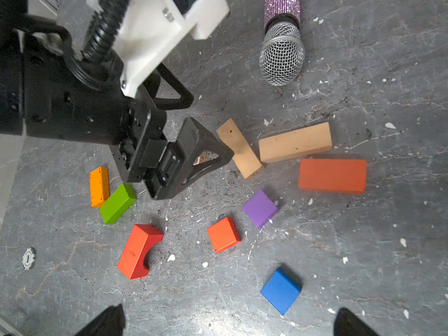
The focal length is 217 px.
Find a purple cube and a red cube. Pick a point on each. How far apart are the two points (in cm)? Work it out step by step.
Purple cube: at (259, 208), depth ≈ 23.8 cm
Red cube: at (223, 234), depth ≈ 25.1 cm
Difference in the image plane ≈ 5.0 cm
Depth difference = 25.1 − 23.8 = 1.3 cm
Distance = √(difference in the image plane² + depth difference²) = √(5.0² + 1.3²) = 5.2 cm
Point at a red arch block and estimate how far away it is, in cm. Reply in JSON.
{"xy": [137, 250], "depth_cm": 27.9}
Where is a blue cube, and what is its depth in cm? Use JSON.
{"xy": [281, 291], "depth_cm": 21.6}
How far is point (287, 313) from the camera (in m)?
0.225
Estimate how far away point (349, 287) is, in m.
0.206
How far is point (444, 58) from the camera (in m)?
0.204
